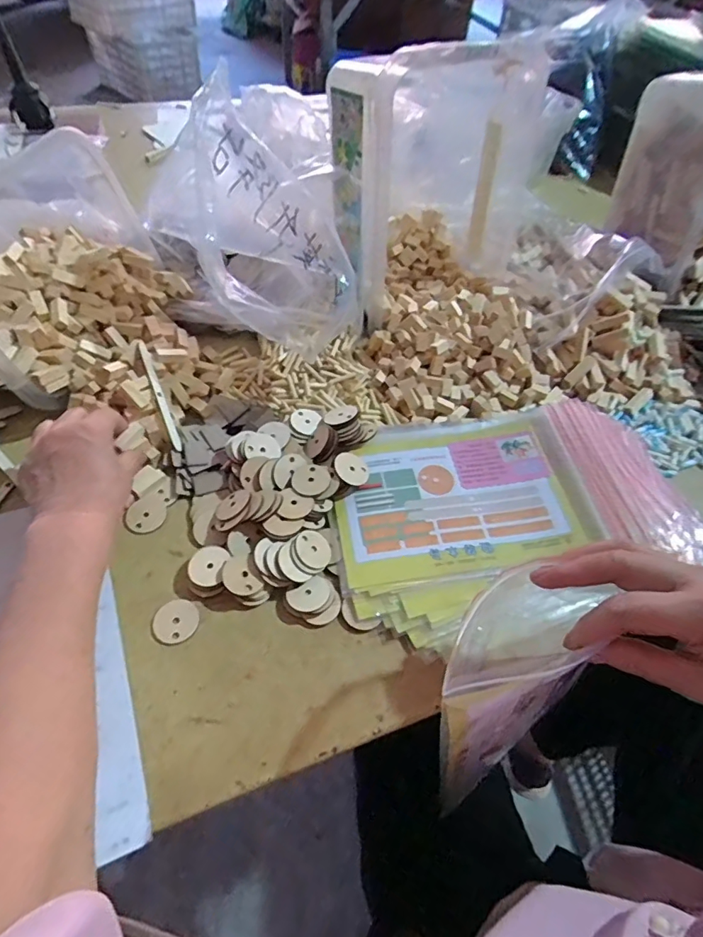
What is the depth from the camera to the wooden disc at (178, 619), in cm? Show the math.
Opposite edges: (151, 622), (199, 622)
Actual size across the view ≈ 3.7 cm
Apparent size = 199 − 151 = 48 px
Focal length ≈ 500 px
Depth = focal length × actual size / apparent size = 500 × 3.7 / 48 = 38.5 cm
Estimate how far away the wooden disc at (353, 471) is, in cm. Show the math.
Opposite edges: (333, 470), (369, 470)
Actual size across the view ≈ 3.2 cm
Apparent size = 369 − 333 = 36 px
Depth = focal length × actual size / apparent size = 500 × 3.2 / 36 = 44.4 cm
